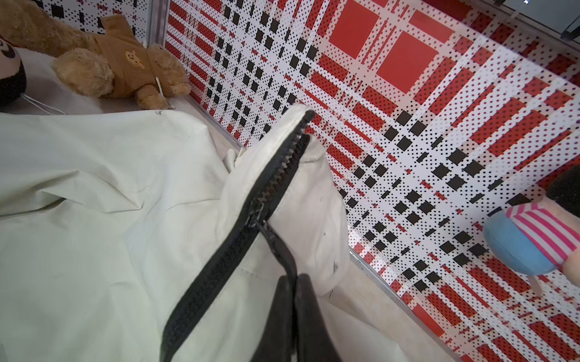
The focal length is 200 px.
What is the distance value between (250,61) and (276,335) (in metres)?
0.565

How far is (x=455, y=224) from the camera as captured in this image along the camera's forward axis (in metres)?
0.386

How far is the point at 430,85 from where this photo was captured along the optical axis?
13.87 inches

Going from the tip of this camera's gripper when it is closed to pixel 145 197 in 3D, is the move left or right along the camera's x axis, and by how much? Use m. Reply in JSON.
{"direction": "left", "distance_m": 0.216}

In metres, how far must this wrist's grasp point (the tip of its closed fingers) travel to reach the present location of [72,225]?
0.313

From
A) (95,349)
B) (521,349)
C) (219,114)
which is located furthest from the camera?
(219,114)

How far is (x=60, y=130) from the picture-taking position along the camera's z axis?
0.288m

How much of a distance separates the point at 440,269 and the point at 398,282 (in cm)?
9.3

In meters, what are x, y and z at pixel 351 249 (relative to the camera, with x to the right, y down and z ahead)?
(0.155, 0.168, 0.515)

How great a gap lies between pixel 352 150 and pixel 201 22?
1.708ft

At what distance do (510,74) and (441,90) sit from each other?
0.083 metres

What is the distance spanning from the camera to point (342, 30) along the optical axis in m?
0.396

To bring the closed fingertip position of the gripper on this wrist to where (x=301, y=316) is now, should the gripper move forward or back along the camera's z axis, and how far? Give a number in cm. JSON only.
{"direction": "back", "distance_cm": 2.5}

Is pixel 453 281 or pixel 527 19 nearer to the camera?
pixel 527 19

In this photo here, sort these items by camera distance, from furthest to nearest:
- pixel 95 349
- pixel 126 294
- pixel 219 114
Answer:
pixel 219 114 > pixel 126 294 > pixel 95 349

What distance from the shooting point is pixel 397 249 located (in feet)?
1.486

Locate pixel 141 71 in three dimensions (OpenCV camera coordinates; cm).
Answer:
(-34.3, -22.9, 46.5)

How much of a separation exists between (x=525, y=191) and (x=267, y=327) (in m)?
0.464

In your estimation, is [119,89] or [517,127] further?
[119,89]

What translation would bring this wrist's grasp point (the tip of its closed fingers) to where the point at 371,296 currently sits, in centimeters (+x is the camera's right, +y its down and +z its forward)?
(17.8, 19.3, 35.2)

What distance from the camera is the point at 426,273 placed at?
0.432 metres

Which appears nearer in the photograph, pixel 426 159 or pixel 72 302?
pixel 72 302

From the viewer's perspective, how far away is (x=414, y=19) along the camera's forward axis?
1.109 feet

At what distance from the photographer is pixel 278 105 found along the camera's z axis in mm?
512

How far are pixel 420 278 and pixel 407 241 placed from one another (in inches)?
3.16

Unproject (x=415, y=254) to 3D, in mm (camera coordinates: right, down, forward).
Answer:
(269, 152, 436)

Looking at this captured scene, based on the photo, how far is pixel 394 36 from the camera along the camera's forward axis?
14.09 inches
